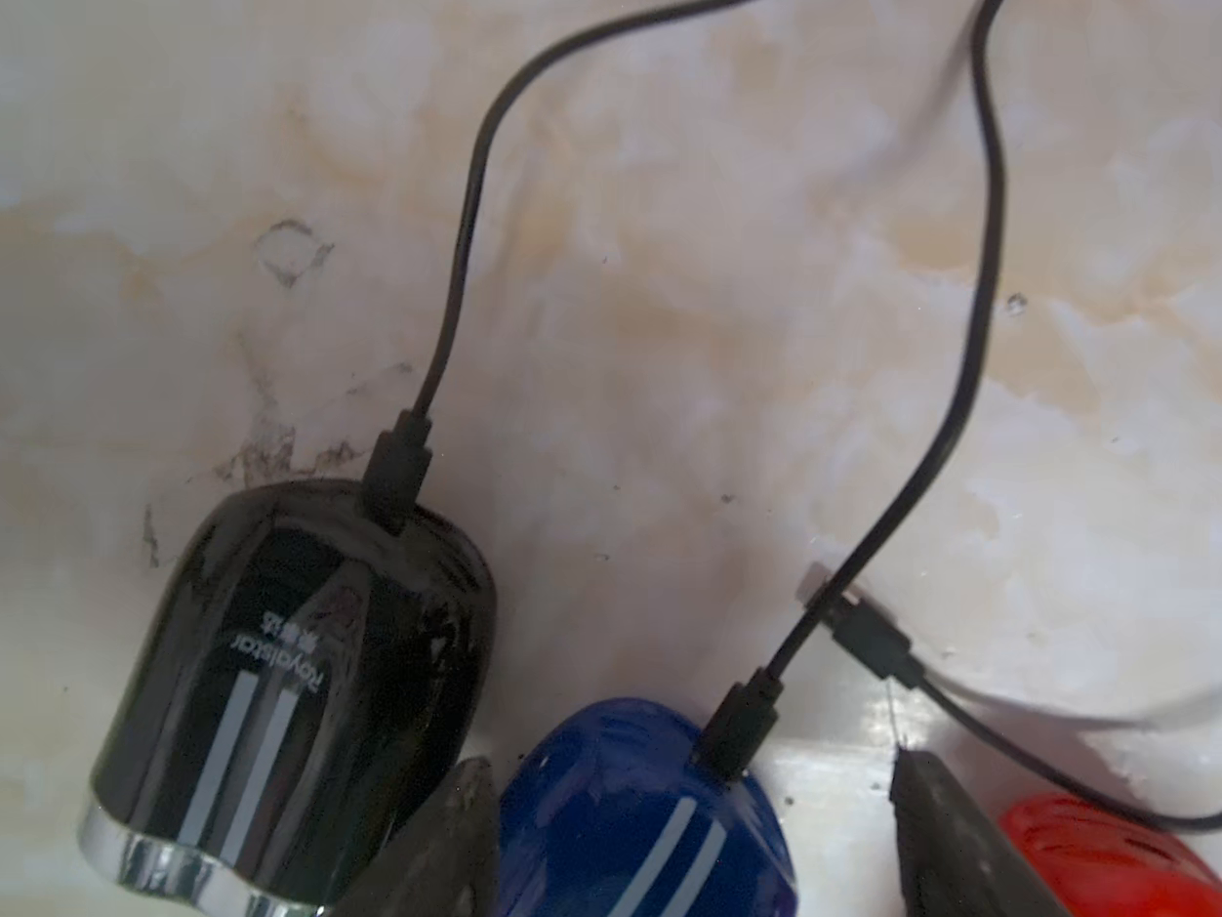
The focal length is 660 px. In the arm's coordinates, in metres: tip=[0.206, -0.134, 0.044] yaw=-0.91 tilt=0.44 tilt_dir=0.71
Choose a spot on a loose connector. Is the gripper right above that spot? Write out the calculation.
Loose connector: at (868, 634)
Going straight down, the gripper lands at: (688, 746)
Error right in the image ~ 0.035 m
Error up in the image ~ 0.014 m
Image right, in the arm's axes = (cos(yaw), sin(yaw)) = (cos(-0.91), sin(-0.91)) = (0.614, -0.790)
Image up, in the arm's axes = (-sin(yaw), cos(yaw)) = (0.790, 0.614)
Move = error right * image right + error up * image up = 0.035 * (0.614, -0.790) + 0.014 * (0.790, 0.614) = (0.033, -0.019) m
New position = tip + move = (0.206, -0.134) + (0.033, -0.019) = (0.239, -0.153) m
Length of the move = sqrt(0.033**2 + (-0.019)**2) = 0.038 m
Lined up (within 0.02 m)? 0.038 >= 0.02, so no
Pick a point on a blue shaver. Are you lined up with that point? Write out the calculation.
Blue shaver: at (633, 884)
Going straight down, the gripper lands at: (688, 746)
Error right in the image ~ -0.008 m
Error up in the image ~ -0.014 m
Image right, in the arm's axes = (cos(yaw), sin(yaw)) = (cos(-0.91), sin(-0.91)) = (0.614, -0.790)
Image up, in the arm's axes = (-sin(yaw), cos(yaw)) = (0.790, 0.614)
Move = error right * image right + error up * image up = -0.008 * (0.614, -0.790) + (-0.014) * (0.790, 0.614) = (-0.016, -0.002) m
New position = tip + move = (0.206, -0.134) + (-0.016, -0.002) = (0.190, -0.136) m
Length of the move = sqrt((-0.016)**2 + (-0.002)**2) = 0.016 m
Lined up (within 0.02 m)? 0.016 < 0.02, so yes
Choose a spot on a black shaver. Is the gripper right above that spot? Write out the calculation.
Black shaver: at (292, 713)
Going straight down, the gripper lands at: (688, 746)
Error right in the image ~ -0.061 m
Error up in the image ~ 0.011 m
Image right, in the arm's axes = (cos(yaw), sin(yaw)) = (cos(-0.91), sin(-0.91)) = (0.614, -0.790)
Image up, in the arm's axes = (-sin(yaw), cos(yaw)) = (0.790, 0.614)
Move = error right * image right + error up * image up = -0.061 * (0.614, -0.790) + 0.011 * (0.790, 0.614) = (-0.029, 0.055) m
New position = tip + move = (0.206, -0.134) + (-0.029, 0.055) = (0.177, -0.079) m
Length of the move = sqrt((-0.029)**2 + 0.055**2) = 0.062 m
Lined up (within 0.02 m)? 0.062 >= 0.02, so no
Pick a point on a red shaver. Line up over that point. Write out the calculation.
Red shaver: at (1154, 915)
Going straight down, the gripper lands at: (688, 746)
Error right in the image ~ 0.074 m
Error up in the image ~ -0.022 m
Image right, in the arm's axes = (cos(yaw), sin(yaw)) = (cos(-0.91), sin(-0.91)) = (0.614, -0.790)
Image up, in the arm's axes = (-sin(yaw), cos(yaw)) = (0.790, 0.614)
Move = error right * image right + error up * image up = 0.074 * (0.614, -0.790) + (-0.022) * (0.790, 0.614) = (0.028, -0.072) m
New position = tip + move = (0.206, -0.134) + (0.028, -0.072) = (0.234, -0.206) m
Length of the move = sqrt(0.028**2 + (-0.072)**2) = 0.077 m
Already lined up (within 0.02 m)? 0.077 >= 0.02, so no
